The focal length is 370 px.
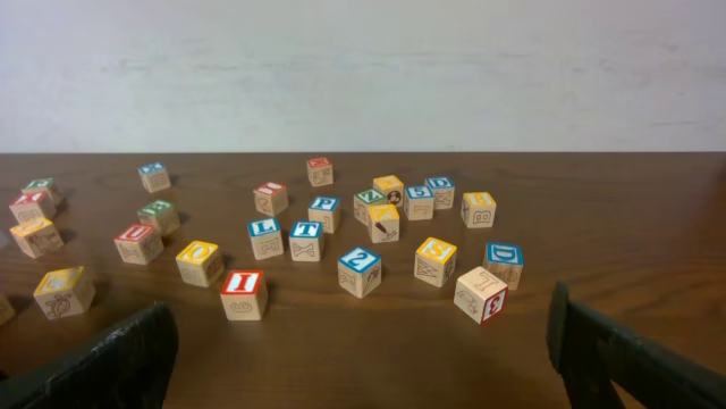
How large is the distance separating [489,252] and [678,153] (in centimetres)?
50.5

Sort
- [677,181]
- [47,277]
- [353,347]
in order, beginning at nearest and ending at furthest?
[353,347], [47,277], [677,181]

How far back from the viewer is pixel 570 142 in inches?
24.03

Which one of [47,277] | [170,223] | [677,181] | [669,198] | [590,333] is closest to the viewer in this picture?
[590,333]

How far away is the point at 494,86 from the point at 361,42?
21.5cm

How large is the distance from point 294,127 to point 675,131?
0.625 meters

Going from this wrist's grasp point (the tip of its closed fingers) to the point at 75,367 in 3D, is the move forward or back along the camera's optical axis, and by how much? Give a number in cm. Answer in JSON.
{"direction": "back", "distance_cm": 3.1}

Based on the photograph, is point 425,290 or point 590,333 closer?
point 590,333

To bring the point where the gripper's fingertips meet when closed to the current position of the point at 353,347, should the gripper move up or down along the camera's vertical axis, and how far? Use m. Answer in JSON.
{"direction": "down", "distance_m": 0.080}

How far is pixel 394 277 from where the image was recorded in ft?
1.180

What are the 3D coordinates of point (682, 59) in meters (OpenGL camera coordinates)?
(0.478, 0.211, -0.540)

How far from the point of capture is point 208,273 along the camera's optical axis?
346 millimetres

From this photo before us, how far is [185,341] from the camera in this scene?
299 mm

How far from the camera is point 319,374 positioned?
273 mm

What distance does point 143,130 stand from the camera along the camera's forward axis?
62.2cm

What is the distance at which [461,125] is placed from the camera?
23.68 inches

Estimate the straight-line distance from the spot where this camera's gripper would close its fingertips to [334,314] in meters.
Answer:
0.237

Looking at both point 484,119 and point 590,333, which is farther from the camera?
point 484,119

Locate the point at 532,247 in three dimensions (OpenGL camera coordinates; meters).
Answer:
(0.188, -0.048, -0.397)

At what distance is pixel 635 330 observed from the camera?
0.992 ft

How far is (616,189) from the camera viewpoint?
1.663 feet

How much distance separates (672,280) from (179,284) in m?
0.477

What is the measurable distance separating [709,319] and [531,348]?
0.165 metres

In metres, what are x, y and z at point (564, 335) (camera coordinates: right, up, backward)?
(0.050, -0.033, -0.090)

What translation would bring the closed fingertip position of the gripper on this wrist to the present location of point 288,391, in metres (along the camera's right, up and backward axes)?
(-0.050, -0.100, -0.166)

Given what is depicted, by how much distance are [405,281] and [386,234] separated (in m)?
0.065
